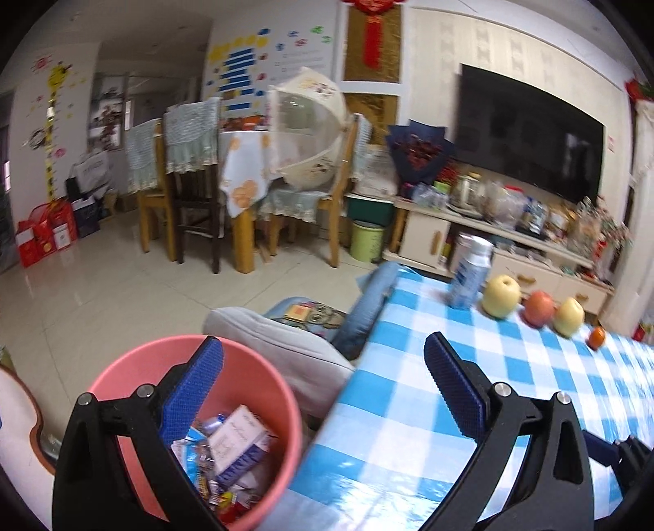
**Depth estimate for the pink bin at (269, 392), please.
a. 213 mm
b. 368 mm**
a.

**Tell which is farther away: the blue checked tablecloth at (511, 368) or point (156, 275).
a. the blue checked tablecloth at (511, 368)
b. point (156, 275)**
b.

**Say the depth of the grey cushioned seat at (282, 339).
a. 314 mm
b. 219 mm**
a.

